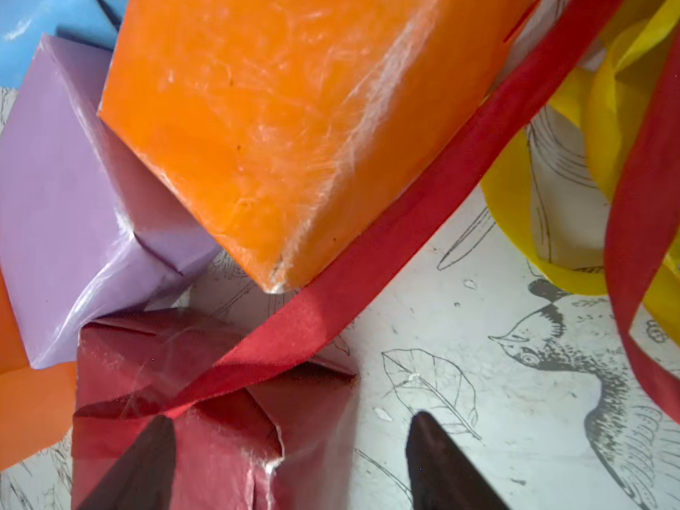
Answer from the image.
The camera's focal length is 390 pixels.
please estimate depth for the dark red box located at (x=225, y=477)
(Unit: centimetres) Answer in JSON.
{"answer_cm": 15.2}

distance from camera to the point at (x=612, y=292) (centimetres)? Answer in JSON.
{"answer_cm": 12.5}

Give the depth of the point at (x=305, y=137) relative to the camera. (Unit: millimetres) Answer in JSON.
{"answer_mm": 117}

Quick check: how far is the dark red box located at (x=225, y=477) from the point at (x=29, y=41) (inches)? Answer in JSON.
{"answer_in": 9.7}

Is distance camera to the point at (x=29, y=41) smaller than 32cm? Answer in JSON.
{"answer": true}

